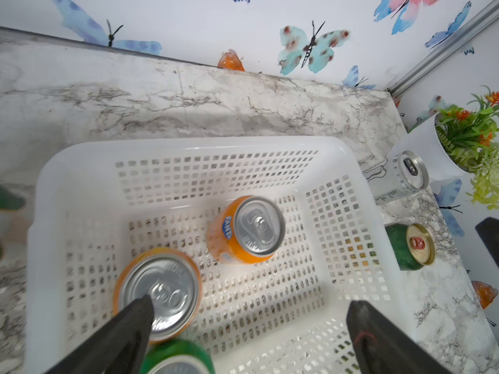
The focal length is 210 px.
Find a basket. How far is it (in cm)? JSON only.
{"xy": [128, 196], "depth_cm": 23.5}
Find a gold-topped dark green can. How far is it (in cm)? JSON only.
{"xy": [411, 239], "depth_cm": 28.5}
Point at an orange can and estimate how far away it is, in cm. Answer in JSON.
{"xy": [247, 230], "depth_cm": 19.3}
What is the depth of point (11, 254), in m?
0.215
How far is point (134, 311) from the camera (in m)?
0.086
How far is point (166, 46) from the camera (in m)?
0.355
